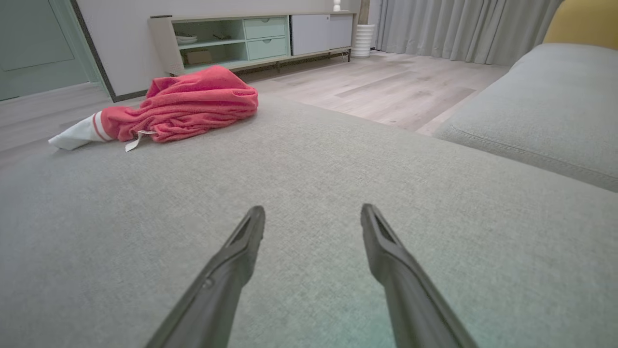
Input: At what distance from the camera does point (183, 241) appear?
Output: Approx. 17.8 cm
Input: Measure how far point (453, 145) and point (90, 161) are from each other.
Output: Approx. 45.9 cm
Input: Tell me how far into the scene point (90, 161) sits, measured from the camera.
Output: Approx. 29.3 cm
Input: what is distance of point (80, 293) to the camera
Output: Approx. 15.6 cm
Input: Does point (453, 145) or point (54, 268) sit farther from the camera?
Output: Point (453, 145)
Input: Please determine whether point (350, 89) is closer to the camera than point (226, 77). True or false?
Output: False
